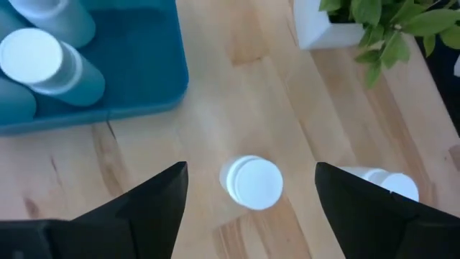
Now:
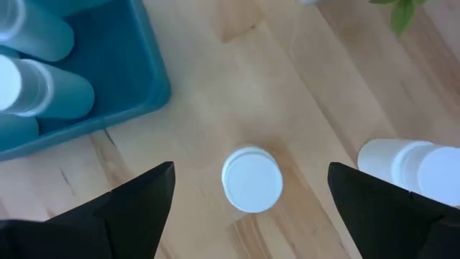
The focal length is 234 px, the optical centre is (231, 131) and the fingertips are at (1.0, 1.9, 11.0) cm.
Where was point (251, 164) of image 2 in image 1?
[259, 168]
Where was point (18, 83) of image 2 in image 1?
[57, 61]
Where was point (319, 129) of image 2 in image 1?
[301, 150]
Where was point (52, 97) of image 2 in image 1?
[77, 80]
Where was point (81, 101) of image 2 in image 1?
[94, 90]
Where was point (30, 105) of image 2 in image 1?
[58, 84]
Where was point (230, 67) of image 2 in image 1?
[235, 87]
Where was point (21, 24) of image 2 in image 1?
[62, 8]
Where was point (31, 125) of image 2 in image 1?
[31, 105]
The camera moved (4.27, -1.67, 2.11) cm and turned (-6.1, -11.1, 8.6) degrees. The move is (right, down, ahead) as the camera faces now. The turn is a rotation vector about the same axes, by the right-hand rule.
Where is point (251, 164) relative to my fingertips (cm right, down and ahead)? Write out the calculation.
In image 1: (259, 168)
Lens distortion: small
Without the rotation = (259, 168) rotated by (6.1, 11.1, -8.6) degrees = (310, 136)
Disparity in x = 310 - 251 = 59 px
Pixels from centre = 310 - 231 = 79 px
Depth = (focal length × move right - pixels from centre × move ahead) / disparity = (234 × 4.27 - 79 × 2.11) / 59 = (999.18 - 166.69) / 59 = 832.49 / 59 = 14.1 cm
Right of the camera = (x - centre x) × depth / focal length = (251 - 231) × 14.1 / 234 = 1.2 cm
Down from the camera = (y - centre y) × depth / focal length = (164 - 131) × 14.1 / 234 = 2.0 cm
Offset = (right, down, depth) - fingertips = (1.2, 2.0, 14.1) - (1.0, 1.9, 11.0) = (0.2, 0.1, 3.1) cm
Between the fingers? no
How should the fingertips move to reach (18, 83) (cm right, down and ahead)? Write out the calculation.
In image 1: (57, 61)
Lens distortion: small
Without the rotation = (57, 61) rotated by (6.1, 11.1, -8.6) degrees = (106, 65)
Disparity in x = 106 - 18 = 88 px
Pixels from centre = 106 - 231 = -125 px
Depth = (focal length × move right - pixels from centre × move ahead) / disparity = (234 × 4.27 - (-125) × 2.11) / 88 = (999.18 - (-263.75)) / 88 = 1262.93 / 88 = 14.4 cm
Right of the camera ≈ -13.4 cm
Down from the camera ≈ -3.0 cm
Offset = (right, down, depth) - fingertips = (-13.4, -3.0, 14.4) - (1.0, 1.9, 11.0) = (-14.4, -4.9, 3.4) cm
Between the fingers? no
